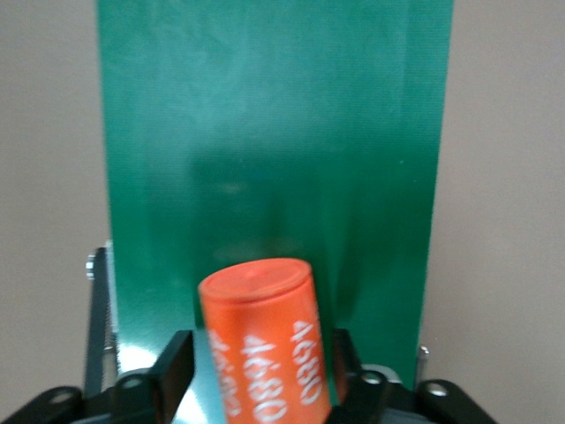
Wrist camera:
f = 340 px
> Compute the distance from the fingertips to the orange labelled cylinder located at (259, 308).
5.0 cm, roughly.
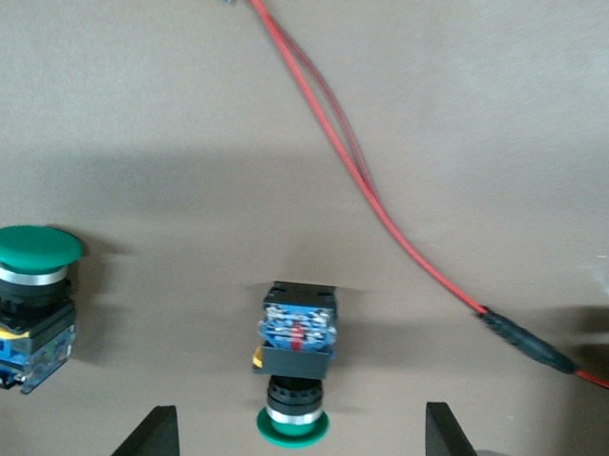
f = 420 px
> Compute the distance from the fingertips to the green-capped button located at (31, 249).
14.9 cm, roughly.
